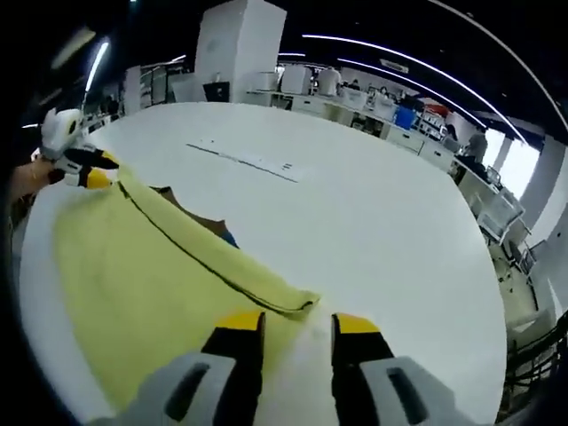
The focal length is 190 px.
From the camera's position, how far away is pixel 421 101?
3.539 meters

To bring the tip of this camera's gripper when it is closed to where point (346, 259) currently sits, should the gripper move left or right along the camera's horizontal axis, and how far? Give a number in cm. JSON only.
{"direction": "right", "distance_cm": 4.4}

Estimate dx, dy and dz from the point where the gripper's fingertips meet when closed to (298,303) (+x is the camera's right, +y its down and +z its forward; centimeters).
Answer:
(-0.7, 0.5, 1.1)

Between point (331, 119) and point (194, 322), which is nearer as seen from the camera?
point (194, 322)

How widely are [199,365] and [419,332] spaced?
0.609 feet

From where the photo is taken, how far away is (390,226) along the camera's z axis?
241 millimetres

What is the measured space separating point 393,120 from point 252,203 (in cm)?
219.5

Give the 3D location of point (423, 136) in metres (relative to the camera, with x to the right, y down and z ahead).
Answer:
(1.739, -1.209, 1.839)

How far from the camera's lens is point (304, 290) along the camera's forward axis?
0.481 feet

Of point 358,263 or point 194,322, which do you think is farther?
point 358,263

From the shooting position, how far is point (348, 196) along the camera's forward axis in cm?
27.9

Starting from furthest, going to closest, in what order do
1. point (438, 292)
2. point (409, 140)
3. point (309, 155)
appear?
point (409, 140) > point (309, 155) > point (438, 292)

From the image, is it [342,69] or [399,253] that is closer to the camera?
[399,253]

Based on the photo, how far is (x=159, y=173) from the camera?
0.853 feet

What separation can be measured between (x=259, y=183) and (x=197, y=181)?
0.320ft

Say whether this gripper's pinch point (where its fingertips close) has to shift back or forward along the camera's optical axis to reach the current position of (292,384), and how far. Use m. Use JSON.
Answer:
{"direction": "back", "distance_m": 0.032}

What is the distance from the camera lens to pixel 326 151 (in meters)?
0.414

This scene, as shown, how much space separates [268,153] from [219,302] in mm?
308

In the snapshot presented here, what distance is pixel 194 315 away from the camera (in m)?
0.117

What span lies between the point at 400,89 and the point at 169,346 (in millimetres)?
7012

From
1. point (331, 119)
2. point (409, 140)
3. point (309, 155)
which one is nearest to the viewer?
point (309, 155)

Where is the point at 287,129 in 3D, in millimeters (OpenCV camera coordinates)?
(-18, -299, 518)

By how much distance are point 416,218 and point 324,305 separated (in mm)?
236

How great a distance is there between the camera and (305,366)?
10.8cm

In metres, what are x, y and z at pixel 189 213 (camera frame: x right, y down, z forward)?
(-0.125, -0.016, 0.199)

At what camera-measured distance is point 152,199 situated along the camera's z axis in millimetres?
192

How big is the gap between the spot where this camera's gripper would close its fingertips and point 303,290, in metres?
0.019
